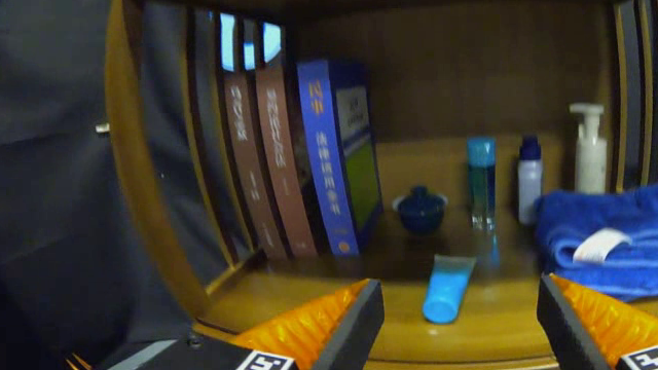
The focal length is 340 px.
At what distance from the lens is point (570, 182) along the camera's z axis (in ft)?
1.465

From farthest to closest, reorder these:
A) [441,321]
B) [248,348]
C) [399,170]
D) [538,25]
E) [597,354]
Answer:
1. [399,170]
2. [538,25]
3. [441,321]
4. [248,348]
5. [597,354]

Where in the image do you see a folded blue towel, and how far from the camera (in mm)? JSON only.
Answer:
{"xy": [627, 241], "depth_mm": 211}

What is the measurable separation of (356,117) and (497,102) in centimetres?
22.3

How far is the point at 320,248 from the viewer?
0.472m

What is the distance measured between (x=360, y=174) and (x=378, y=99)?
154 millimetres

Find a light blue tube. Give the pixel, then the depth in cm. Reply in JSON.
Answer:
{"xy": [447, 288], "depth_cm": 29.9}

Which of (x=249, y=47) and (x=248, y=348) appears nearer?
(x=248, y=348)

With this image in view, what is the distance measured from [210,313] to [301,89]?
1.062 feet

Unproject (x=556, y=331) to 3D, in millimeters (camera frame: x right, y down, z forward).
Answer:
(77, 68, 95)

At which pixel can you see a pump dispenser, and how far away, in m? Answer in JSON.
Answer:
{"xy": [590, 148], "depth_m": 0.343}

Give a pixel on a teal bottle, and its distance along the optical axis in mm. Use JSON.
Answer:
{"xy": [481, 179], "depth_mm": 417}

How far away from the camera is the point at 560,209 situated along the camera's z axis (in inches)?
11.38

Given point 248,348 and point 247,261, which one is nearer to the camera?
point 248,348

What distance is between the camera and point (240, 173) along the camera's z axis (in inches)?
17.84

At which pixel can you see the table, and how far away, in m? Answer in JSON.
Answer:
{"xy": [286, 297], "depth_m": 0.382}

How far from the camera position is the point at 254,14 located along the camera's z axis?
0.465m

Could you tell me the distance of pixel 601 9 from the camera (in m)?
0.328

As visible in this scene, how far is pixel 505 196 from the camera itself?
0.501 m

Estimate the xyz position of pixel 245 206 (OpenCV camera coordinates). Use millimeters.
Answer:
(-124, 36, 481)

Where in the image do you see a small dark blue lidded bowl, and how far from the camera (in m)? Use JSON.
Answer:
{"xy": [421, 210], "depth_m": 0.449}

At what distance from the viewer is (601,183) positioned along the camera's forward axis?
0.349 m

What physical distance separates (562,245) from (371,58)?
432mm
